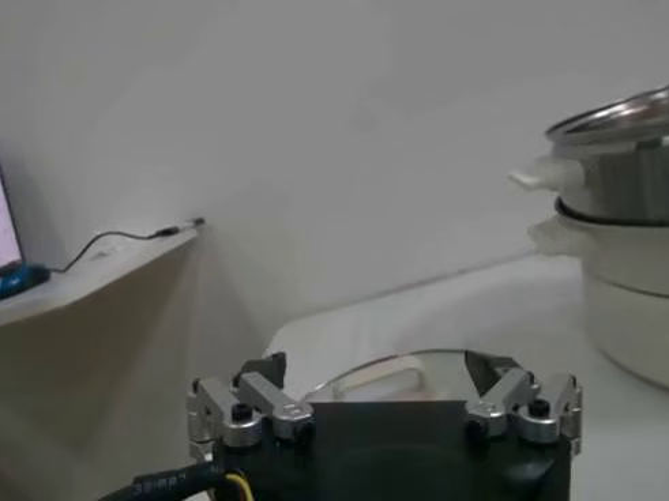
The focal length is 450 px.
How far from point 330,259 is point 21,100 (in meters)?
0.596

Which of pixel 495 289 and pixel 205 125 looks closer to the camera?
pixel 495 289

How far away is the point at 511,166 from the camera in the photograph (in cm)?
70.6

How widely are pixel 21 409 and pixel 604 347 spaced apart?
108.2cm

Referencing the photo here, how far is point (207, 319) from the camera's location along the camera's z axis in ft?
2.764

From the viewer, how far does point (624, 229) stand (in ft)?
1.031

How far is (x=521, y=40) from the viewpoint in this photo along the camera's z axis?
65.6cm

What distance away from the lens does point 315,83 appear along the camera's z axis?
0.711 meters

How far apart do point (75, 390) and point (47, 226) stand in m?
0.336

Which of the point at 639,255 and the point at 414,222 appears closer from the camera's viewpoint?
the point at 639,255

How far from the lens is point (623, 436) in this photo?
323mm

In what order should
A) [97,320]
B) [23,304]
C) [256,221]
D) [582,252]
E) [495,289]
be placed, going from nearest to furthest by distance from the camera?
1. [582,252]
2. [23,304]
3. [495,289]
4. [256,221]
5. [97,320]

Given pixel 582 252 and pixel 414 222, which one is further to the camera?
pixel 414 222

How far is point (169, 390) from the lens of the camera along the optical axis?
89.2 cm

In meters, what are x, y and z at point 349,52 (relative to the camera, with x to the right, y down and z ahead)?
(0.024, -0.306, 0.693)

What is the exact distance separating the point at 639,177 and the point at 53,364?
3.356ft

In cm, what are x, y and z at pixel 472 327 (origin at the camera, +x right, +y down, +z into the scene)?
(17.8, 9.9, 56.9)

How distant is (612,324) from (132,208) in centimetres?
75.1

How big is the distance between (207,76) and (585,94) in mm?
592

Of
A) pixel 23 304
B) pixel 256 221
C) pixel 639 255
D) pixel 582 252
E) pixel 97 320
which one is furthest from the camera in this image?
pixel 97 320

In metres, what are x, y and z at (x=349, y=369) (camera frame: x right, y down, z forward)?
(0.019, 0.148, 0.556)

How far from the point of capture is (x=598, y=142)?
314mm

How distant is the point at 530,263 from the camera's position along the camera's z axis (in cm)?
70.6
